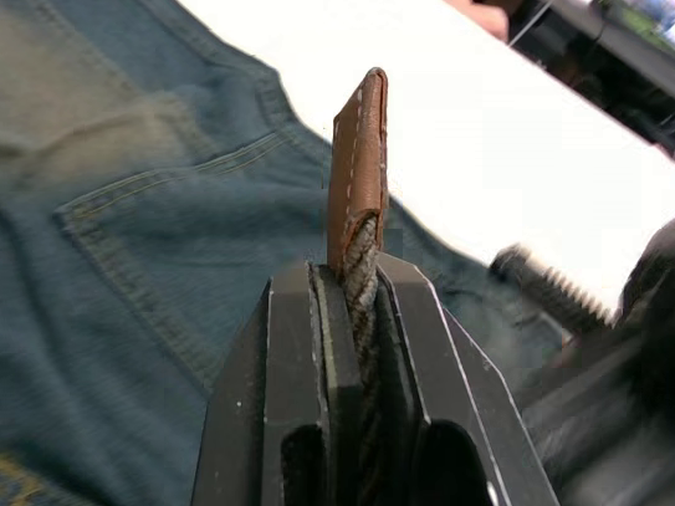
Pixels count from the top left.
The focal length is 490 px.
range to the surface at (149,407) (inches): 7.2
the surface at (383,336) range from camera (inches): 2.7
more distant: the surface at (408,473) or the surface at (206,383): surface at (206,383)
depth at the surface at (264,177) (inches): 11.0
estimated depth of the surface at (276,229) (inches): 10.4
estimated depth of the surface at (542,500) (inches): 2.1
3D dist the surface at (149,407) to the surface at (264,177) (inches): 5.7
